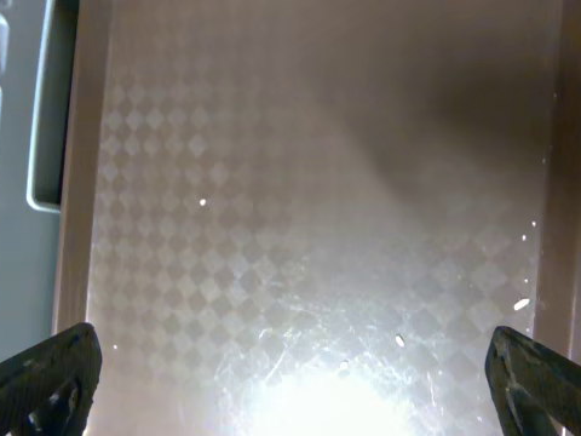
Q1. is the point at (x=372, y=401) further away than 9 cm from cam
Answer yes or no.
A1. yes

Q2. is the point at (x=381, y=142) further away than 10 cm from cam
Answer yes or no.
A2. yes

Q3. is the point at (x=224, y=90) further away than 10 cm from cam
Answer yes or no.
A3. yes

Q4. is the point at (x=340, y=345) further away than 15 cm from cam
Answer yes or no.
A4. yes

